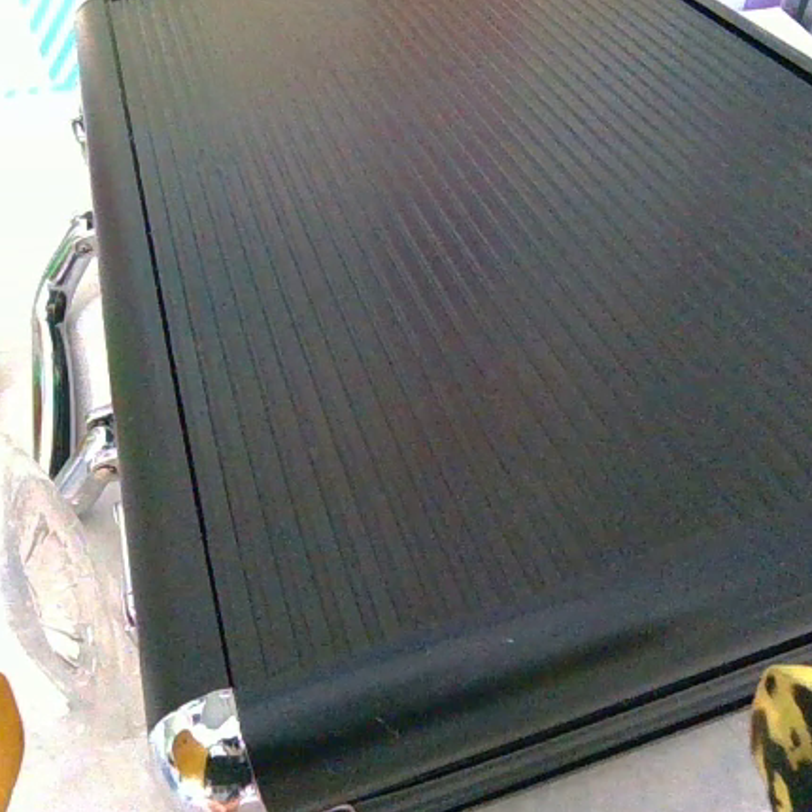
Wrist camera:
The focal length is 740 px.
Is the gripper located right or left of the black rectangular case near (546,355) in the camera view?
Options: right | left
left
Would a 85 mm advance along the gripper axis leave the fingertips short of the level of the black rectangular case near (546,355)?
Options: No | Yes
No
